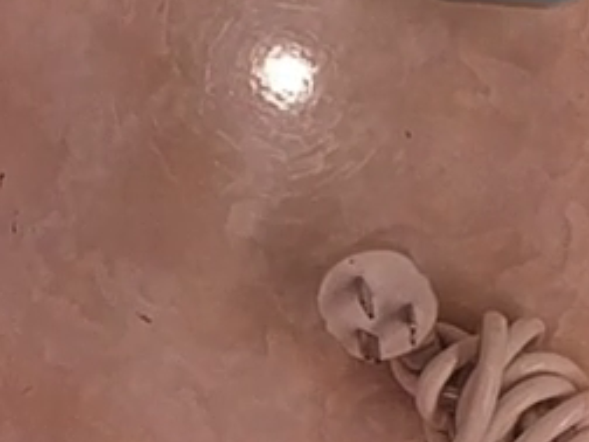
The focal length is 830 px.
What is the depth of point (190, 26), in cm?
27.3
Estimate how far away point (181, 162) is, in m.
0.28
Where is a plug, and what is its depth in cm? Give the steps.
Location: (379, 305)
Edges: (327, 330), (427, 280)
Apparent size = sqrt((427 - 327)^2 + (330 - 280)^2) = 112 px
Actual size: about 3.3 cm
Depth = focal length * actual size / apparent size = 830 * 3.3 / 112 = 24.5 cm
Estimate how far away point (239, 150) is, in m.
0.28
